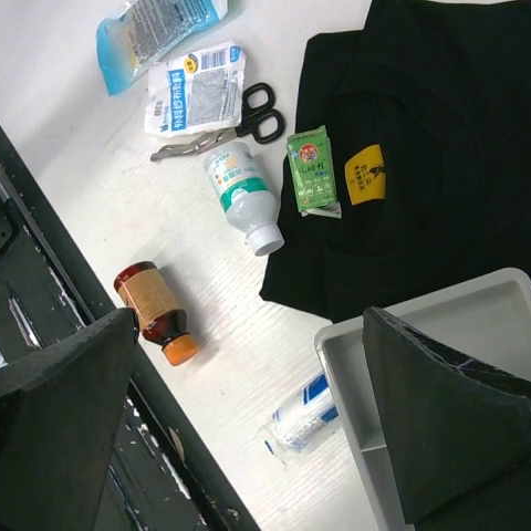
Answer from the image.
* **the green sachet at (312, 172) to the grey divided tray at (498, 326) dist:** 7.1 inches.
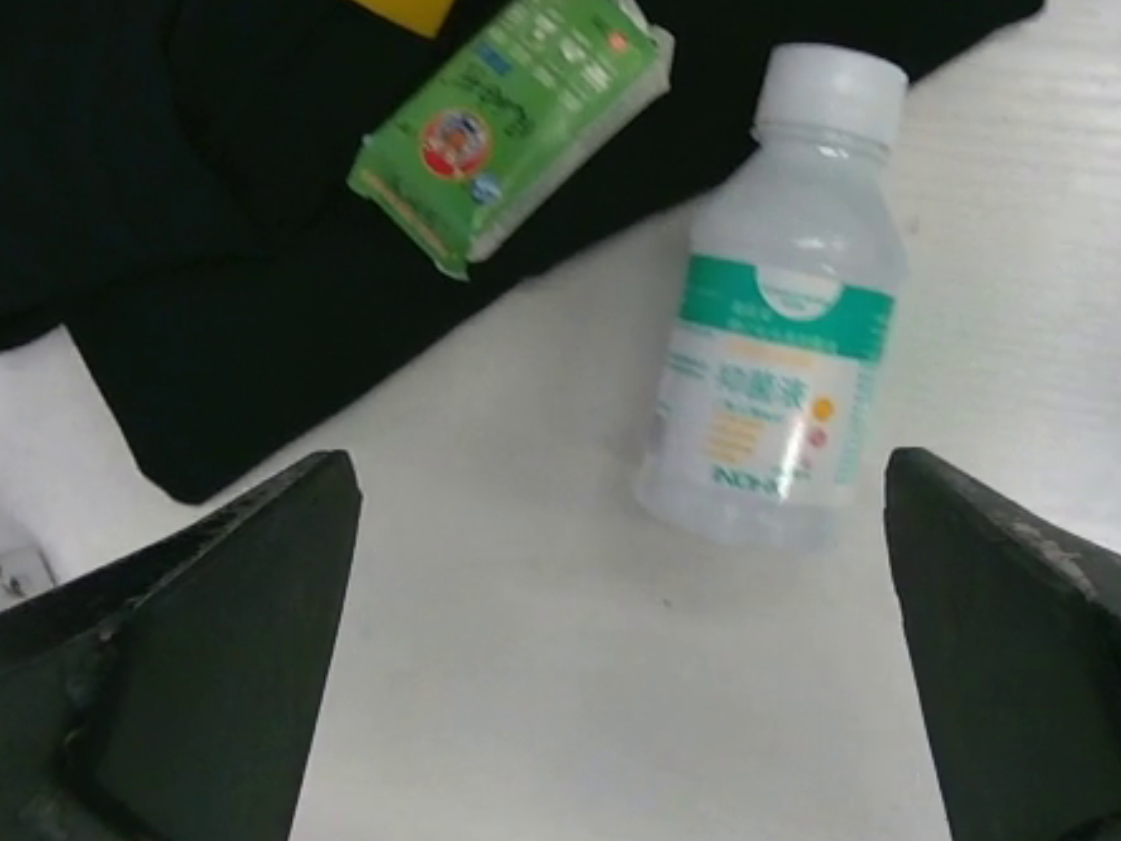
* **the black cloth at (188, 44) to the green box at (511, 107) dist:** 3.2 inches.
